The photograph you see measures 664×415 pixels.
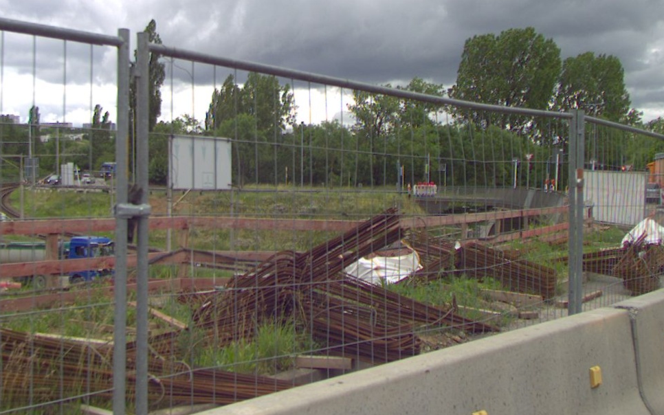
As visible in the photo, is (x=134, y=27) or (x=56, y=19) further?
(x=134, y=27)

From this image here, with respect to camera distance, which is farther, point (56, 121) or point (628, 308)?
point (628, 308)

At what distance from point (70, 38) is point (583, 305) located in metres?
8.53

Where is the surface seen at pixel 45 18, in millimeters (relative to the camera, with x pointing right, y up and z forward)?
(-925, 588, 2088)

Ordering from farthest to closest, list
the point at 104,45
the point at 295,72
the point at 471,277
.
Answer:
the point at 471,277 → the point at 295,72 → the point at 104,45

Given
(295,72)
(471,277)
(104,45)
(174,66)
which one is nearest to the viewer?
(104,45)

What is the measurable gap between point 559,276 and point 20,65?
29.5 ft

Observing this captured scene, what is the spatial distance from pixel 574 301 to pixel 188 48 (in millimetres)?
8077

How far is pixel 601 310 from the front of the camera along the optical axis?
908 centimetres

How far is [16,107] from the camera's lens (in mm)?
2032

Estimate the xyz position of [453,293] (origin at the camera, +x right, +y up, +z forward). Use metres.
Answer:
(1.52, -1.05, 9.11)

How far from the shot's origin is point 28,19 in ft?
6.68

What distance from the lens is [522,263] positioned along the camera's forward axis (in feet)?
33.2

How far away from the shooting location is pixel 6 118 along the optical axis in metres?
2.02

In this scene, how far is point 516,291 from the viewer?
9.32m

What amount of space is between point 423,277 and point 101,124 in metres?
6.65

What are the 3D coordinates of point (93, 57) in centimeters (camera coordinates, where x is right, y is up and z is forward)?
(-84, 51, 230)

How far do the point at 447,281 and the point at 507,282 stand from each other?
2.84 feet

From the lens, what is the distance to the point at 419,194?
2494 inches

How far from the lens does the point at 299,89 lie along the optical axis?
303 centimetres

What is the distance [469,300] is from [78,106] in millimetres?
7092

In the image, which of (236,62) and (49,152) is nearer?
(49,152)

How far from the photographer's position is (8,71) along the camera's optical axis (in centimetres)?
206
